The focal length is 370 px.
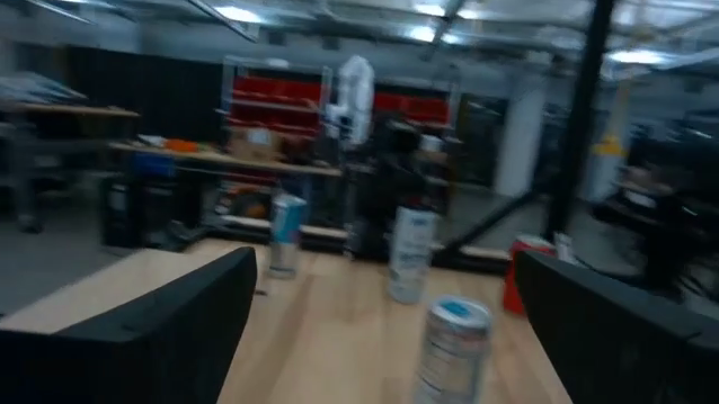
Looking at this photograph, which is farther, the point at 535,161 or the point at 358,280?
the point at 535,161

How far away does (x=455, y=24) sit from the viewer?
4.89 meters

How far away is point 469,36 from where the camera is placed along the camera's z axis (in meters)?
5.02

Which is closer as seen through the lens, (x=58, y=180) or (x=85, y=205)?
(x=58, y=180)

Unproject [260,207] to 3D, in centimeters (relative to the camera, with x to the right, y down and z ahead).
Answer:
(-78.7, 4.6, 292.1)

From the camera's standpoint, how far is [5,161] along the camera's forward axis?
3.39 m

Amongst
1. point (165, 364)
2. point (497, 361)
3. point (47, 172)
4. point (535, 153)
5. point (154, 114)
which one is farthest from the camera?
point (535, 153)

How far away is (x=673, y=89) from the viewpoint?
4482mm

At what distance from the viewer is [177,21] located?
485.8 cm

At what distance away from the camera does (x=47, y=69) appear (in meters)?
4.02

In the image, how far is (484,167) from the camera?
534.5 cm

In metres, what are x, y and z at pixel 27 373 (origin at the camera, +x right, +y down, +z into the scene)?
(-0.036, 0.019, 0.040)

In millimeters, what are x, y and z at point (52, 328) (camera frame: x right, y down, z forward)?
(-298, 123, 352)

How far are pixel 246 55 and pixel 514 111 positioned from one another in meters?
3.84

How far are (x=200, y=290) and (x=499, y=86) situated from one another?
18.808 feet

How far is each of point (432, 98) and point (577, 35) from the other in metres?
2.13

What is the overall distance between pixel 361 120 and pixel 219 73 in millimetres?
2318

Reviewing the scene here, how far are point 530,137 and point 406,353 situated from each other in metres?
5.49

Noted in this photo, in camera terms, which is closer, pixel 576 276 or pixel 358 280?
pixel 576 276

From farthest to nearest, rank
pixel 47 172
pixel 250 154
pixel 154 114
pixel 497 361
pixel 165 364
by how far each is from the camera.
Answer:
pixel 154 114, pixel 47 172, pixel 250 154, pixel 497 361, pixel 165 364

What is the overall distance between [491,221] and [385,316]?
13.11 inches

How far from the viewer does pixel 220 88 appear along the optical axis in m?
4.31

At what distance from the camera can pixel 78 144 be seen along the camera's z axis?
12.034ft
